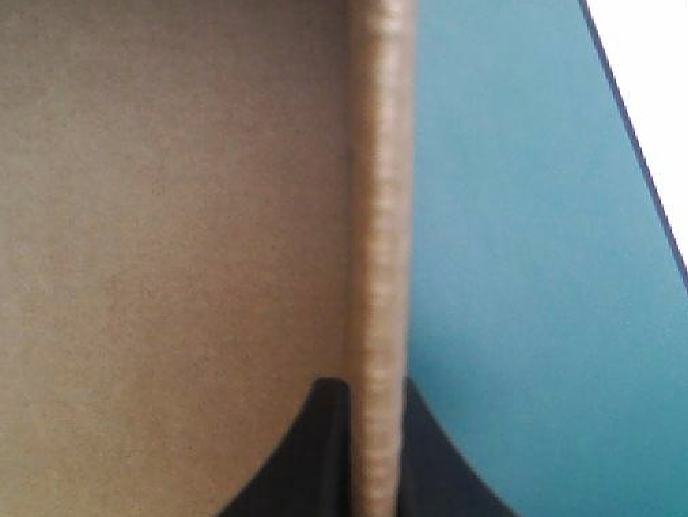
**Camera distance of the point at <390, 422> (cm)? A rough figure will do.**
9

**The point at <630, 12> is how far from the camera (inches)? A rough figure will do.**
8

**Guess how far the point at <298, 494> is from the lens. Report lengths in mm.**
81

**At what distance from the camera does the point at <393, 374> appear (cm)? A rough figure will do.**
9

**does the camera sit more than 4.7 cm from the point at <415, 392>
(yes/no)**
yes

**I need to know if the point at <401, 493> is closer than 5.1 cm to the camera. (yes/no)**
no

